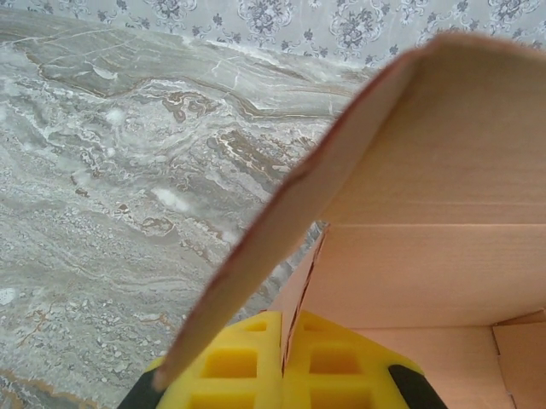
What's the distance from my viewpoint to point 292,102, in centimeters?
Approximately 36 centimeters
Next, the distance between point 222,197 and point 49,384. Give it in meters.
Approximately 0.15 meters
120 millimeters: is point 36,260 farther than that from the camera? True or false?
True
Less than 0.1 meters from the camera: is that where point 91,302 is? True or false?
False
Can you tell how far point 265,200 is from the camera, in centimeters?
Approximately 27 centimeters
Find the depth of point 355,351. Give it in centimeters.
Approximately 7 centimeters
